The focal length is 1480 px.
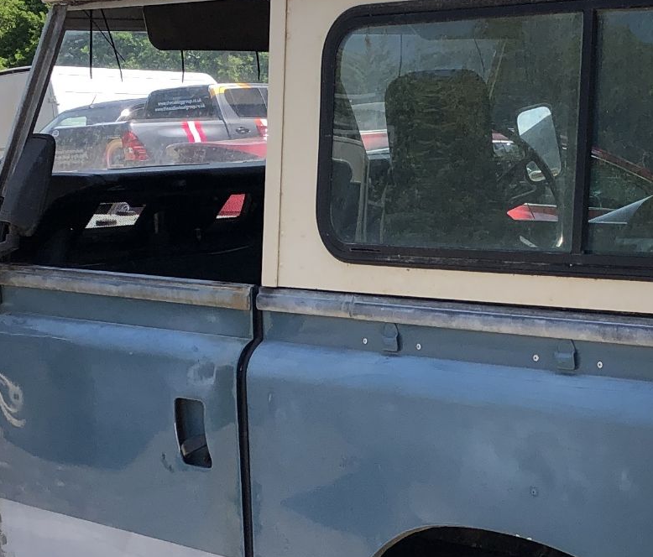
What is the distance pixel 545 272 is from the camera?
2.96 metres

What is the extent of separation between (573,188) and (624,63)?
0.26 m

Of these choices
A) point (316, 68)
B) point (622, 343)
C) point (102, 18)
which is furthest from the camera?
point (102, 18)

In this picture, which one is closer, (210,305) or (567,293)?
(567,293)

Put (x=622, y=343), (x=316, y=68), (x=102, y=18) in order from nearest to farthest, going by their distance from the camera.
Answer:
(x=622, y=343) → (x=316, y=68) → (x=102, y=18)

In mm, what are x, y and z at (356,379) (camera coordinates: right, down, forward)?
(65, 220, 3226)

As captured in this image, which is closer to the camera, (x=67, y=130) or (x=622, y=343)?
(x=622, y=343)

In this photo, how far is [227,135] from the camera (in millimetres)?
4563

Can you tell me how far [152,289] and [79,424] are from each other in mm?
429

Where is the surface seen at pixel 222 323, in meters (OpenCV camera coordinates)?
(-0.25, 0.11, 3.61)

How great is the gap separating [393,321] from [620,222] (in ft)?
1.93

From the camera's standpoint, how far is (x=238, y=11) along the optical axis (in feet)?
12.6

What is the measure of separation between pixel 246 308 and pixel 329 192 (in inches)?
13.9

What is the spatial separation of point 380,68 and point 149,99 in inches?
52.6

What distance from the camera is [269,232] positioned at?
3513mm

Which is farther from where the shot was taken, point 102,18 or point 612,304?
point 102,18

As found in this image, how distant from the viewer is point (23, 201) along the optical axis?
13.9ft

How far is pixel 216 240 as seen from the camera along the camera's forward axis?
481 cm

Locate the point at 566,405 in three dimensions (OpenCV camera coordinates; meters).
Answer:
(0.46, 0.24, 2.82)

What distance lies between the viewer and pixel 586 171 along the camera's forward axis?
2.92 m

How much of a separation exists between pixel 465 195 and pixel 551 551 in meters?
0.79

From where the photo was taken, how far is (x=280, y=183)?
11.5 ft

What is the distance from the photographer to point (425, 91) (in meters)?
3.23
